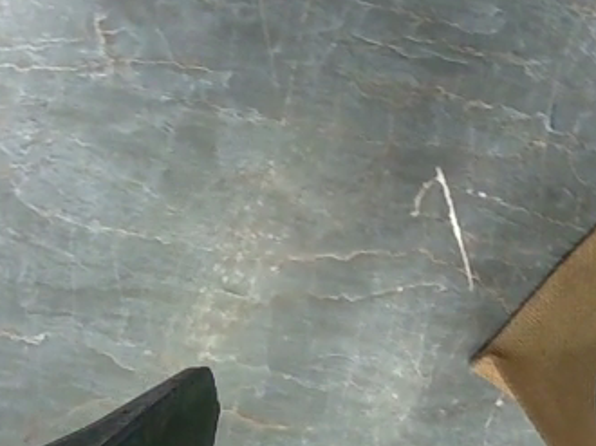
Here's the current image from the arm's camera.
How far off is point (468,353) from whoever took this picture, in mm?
363 mm.
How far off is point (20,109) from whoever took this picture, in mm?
276 mm.
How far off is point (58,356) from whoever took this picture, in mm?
314 mm.
